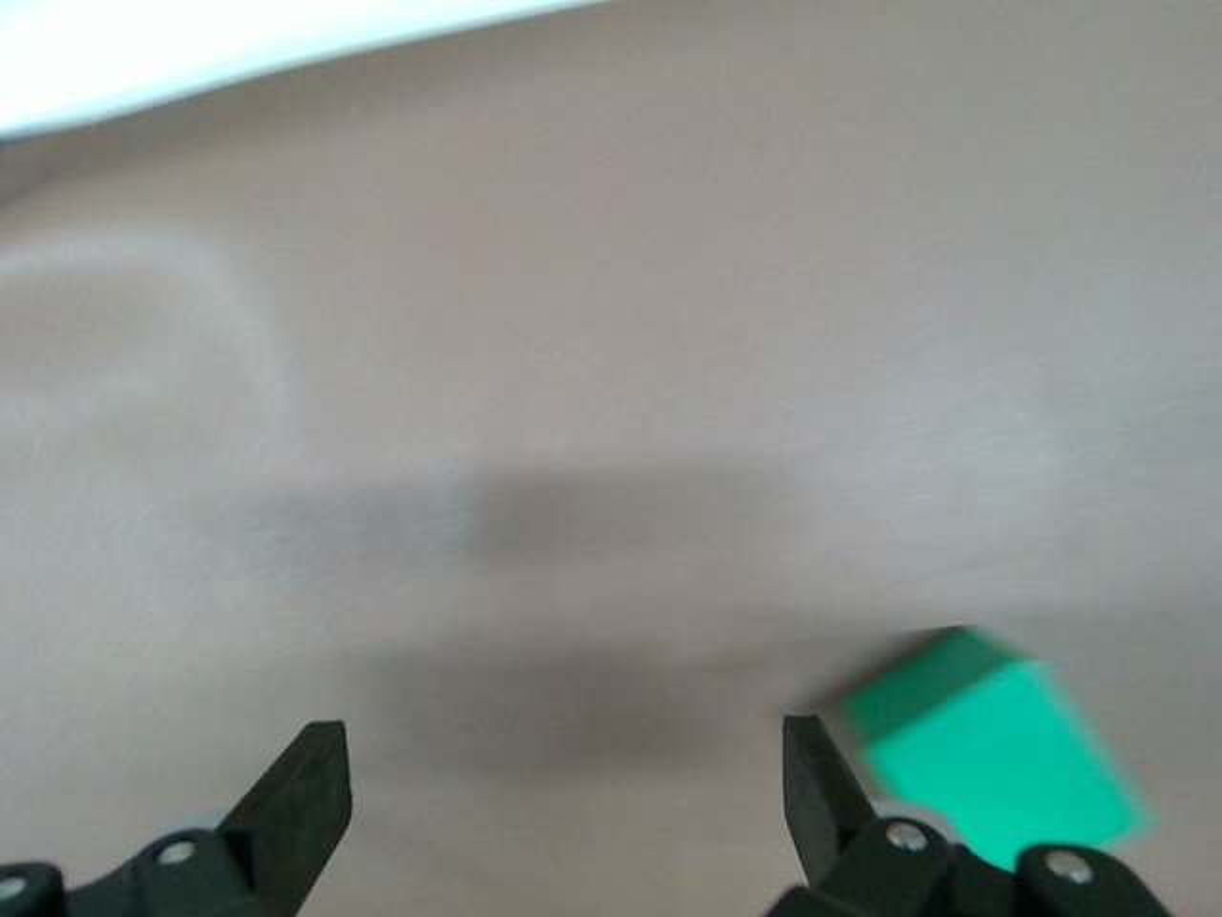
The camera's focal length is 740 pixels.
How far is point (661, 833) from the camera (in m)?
0.250
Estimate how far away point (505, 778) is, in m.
0.259
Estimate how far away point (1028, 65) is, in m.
0.240
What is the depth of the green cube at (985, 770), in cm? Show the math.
Actual size ≈ 4.3 cm
Endpoints: (934, 808), (1072, 708)
Size in the image = sqrt((1072 - 934)^2 + (808 - 708)^2) = 170 px
Distance from the camera = focal length * actual size / size in the image = 740 * 4.3 / 170 = 18.7 cm
